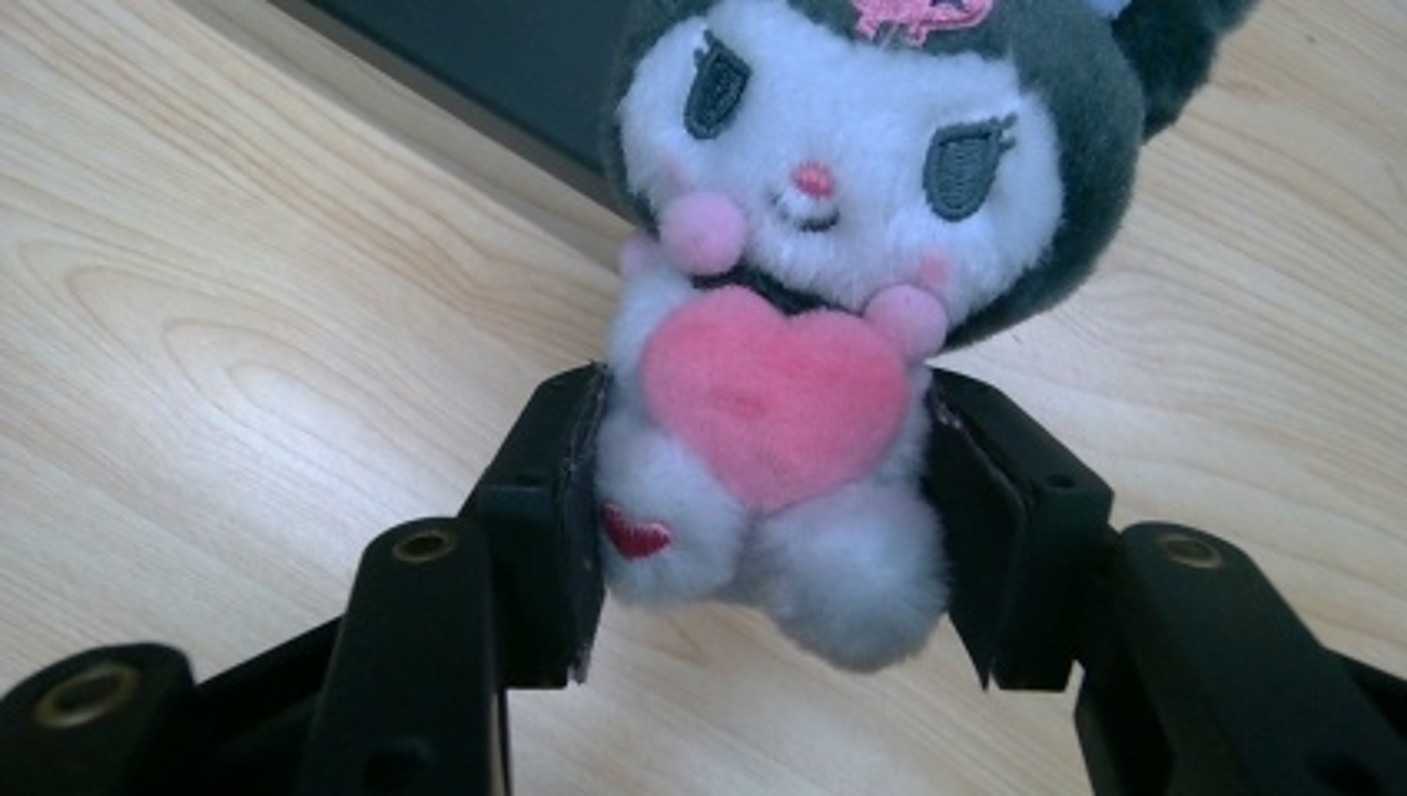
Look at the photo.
**Question:** Please tell me the depth of the small plush toy seen at (x=871, y=157) as seen from the camera. Roughly is fine.
**Answer:** Roughly 7cm.

